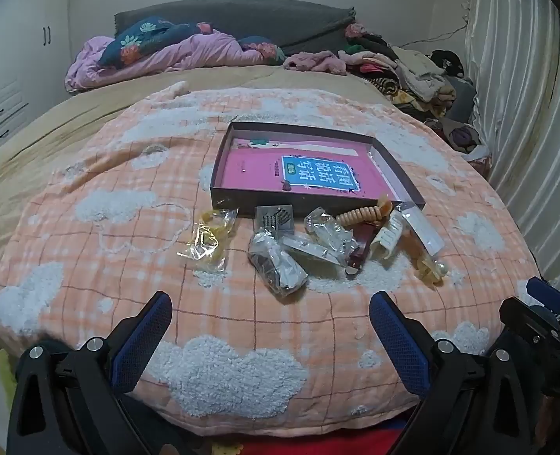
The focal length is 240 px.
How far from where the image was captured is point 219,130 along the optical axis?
476 mm

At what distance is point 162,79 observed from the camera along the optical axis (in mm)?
979

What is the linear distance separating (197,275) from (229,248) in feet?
0.16

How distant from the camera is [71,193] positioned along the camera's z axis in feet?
0.99

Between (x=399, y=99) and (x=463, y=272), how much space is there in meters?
1.67

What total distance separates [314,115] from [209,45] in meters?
1.08

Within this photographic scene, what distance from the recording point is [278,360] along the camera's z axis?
0.20 m

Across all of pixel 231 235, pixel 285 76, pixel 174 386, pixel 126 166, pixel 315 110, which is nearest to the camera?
pixel 174 386

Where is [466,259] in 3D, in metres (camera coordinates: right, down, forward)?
(0.290, 0.048, 0.290)

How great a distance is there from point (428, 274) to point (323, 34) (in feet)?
7.09

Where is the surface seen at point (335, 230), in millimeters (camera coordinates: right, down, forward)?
(63, 3, 272)

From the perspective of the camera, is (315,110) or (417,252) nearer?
(417,252)

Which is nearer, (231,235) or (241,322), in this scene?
(241,322)

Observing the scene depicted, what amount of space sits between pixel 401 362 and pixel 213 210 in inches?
10.43

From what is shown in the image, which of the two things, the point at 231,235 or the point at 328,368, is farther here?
the point at 231,235

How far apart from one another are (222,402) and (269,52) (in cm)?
171.4

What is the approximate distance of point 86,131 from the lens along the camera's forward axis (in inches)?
19.47

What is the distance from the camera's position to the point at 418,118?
1.51 m

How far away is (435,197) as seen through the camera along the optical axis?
39.1cm

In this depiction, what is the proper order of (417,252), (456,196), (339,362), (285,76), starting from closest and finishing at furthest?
(339,362) → (417,252) → (456,196) → (285,76)

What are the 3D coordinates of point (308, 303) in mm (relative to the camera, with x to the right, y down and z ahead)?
(29, 76, 234)

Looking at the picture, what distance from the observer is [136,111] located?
0.56m

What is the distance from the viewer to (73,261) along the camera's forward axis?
216 mm
